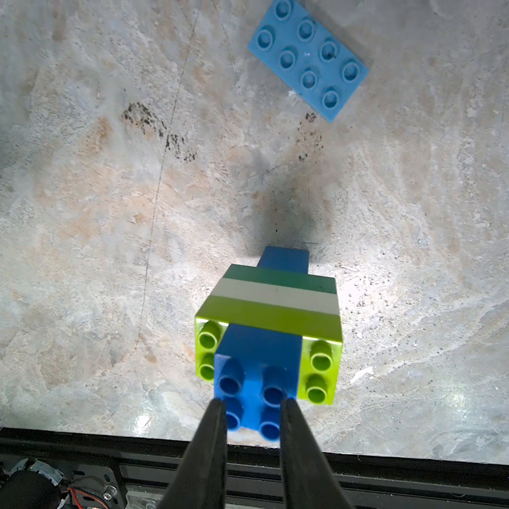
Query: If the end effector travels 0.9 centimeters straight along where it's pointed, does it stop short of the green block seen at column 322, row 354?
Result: Yes.
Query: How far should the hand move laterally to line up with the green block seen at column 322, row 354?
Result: Right by 28 millimeters.
